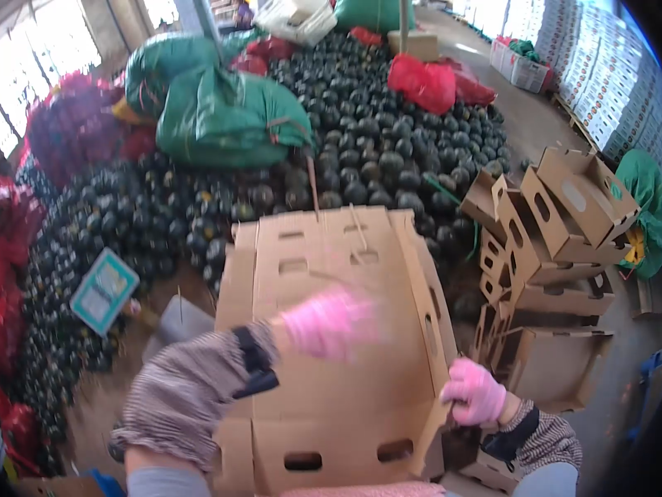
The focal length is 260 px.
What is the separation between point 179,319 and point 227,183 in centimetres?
63.3

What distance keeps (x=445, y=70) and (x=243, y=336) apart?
1.723m

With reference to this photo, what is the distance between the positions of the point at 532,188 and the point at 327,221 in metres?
0.483

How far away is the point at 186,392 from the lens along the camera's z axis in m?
0.196

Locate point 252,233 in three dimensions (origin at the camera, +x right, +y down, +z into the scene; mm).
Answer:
(-176, -34, 556)

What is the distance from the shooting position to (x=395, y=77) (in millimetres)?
1245

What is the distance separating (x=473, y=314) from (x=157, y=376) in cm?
87.2

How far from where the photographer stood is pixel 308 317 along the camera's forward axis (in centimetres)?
34.8

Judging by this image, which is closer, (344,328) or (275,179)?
(344,328)

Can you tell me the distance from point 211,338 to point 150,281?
864 mm

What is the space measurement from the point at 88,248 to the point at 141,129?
110.3cm

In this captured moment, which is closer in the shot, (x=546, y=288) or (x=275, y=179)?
(x=546, y=288)

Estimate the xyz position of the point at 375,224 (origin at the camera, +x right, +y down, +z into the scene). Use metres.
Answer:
(0.096, -0.053, 0.547)

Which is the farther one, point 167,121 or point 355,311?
point 167,121

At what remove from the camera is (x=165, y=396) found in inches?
7.06

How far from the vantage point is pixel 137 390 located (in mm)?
168

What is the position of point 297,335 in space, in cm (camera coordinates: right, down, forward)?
(-4.3, 11.7, 32.7)

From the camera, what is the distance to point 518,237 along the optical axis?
43.8 centimetres

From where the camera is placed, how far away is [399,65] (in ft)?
4.053

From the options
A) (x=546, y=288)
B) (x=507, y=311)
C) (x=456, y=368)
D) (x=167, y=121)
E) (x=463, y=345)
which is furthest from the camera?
(x=167, y=121)

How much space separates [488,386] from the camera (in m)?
0.265

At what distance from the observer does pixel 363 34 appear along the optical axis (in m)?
1.675

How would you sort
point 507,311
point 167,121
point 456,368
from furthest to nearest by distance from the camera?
point 167,121, point 507,311, point 456,368
